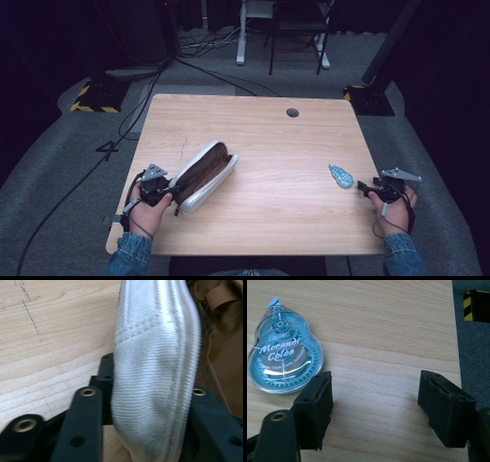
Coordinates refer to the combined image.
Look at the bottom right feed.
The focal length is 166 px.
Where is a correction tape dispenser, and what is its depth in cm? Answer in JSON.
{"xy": [284, 357], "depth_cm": 10.8}
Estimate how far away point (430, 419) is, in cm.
9.0
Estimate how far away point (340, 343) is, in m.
0.136
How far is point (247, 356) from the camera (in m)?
0.118
